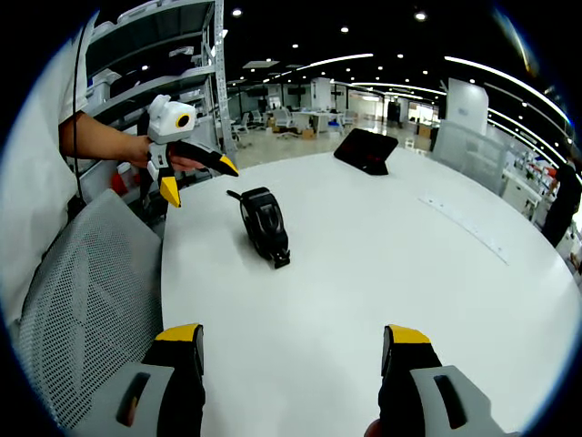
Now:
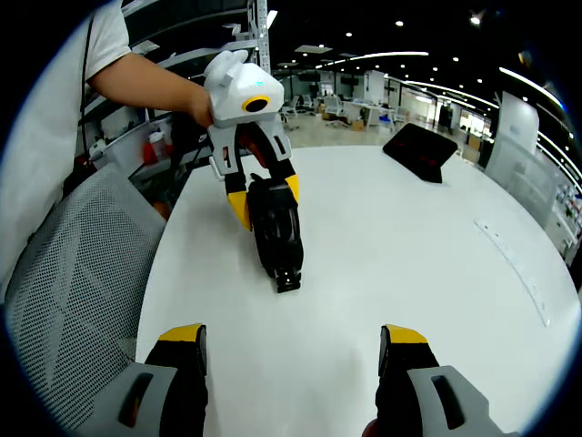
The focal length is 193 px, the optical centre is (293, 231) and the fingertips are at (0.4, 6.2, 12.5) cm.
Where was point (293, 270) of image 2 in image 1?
[283, 251]
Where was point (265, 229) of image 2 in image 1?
[261, 222]
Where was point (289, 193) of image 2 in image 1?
[272, 196]
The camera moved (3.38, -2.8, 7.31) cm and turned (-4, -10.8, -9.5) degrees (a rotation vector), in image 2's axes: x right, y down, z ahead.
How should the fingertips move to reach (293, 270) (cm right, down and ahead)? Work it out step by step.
Match in image 1: (283, 251)
Lens distortion: small
With the camera's turn undone = (283, 251) rotated by (4, 10.8, 9.5) degrees = (317, 239)
Disparity in y = 239 − 270 = -31 px
Pixels from centre = 239 − 231 = 8 px
Depth = (focal length × move down − pixels from centre × move ahead) / disparity = (193 × (-2.8) − 8 × 7.31) / (-31) = (-540.4 − 58.48) / (-31) = -598.88 / (-31) = 19.3 cm
Right of the camera = (x − centre x) × depth / focal length = (293 − 293) × 19.3 / 193 = 0.0 cm
Down from the camera = (y − centre y) × depth / focal length = (270 − 231) × 19.3 / 193 = 3.9 cm
From the fingertips = (right, down, depth) − fingertips = (0.0, 3.9, 19.3) − (0.4, 6.2, 12.5) = (-0.4, -2.3, 6.8) cm
Is that point where the fingertips would close? no
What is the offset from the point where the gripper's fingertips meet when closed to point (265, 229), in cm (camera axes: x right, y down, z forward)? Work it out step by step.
Match in image 1: (261, 222)
Lens distortion: small
With the camera's turn undone = (261, 222) rotated by (4, 10.8, 9.5) degrees = (300, 207)
Disparity in x = 300 − 265 = 35 px
Pixels from centre = 300 − 293 = 7 px
Depth = (focal length × move right − pixels from centre × move ahead) / disparity = (193 × 3.38 − 7 × 7.31) / 35 = (652.34 − 51.17) / 35 = 601.17 / 35 = 17.2 cm
Right of the camera = (x − centre x) × depth / focal length = (265 − 293) × 17.2 / 193 = -2.5 cm
Down from the camera = (y − centre y) × depth / focal length = (229 − 231) × 17.2 / 193 = -0.2 cm
From the fingertips = (right, down, depth) − fingertips = (-2.5, -0.2, 17.2) − (0.4, 6.2, 12.5) = (-2.9, -6.4, 4.7) cm
Is that point where the fingertips would close? no
